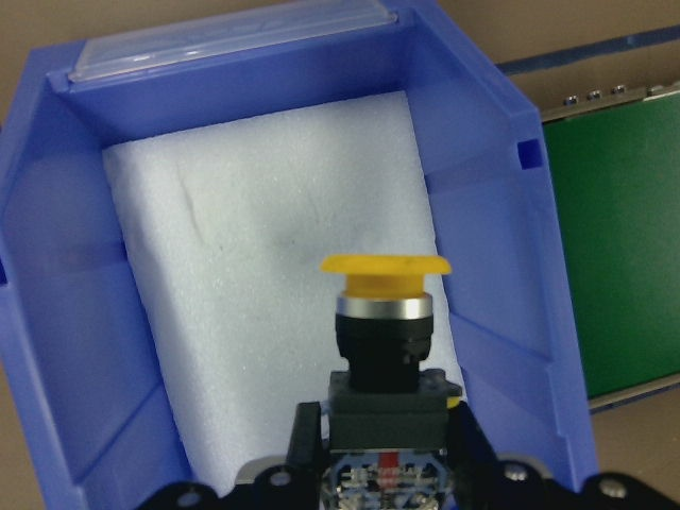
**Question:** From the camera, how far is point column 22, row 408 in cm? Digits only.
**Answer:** 16.4

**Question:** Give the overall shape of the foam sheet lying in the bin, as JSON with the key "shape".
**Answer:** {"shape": "rectangular"}

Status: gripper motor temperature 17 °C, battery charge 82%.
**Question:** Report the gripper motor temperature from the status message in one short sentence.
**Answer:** The gripper motor temperature is 17 °C.

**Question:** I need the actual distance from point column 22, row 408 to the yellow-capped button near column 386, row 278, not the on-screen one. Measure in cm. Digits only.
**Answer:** 13.0

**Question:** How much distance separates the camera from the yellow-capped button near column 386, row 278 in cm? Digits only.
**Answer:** 13.7

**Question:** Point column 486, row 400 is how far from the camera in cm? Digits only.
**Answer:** 26.6

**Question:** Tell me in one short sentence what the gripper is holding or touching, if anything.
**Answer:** The gripper is holding a black push-button with a yellow cap.

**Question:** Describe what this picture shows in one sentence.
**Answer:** A gripper holds a black button with a yellow cap over a blue plastic bin lined with white foam, with a green surface off to the right.

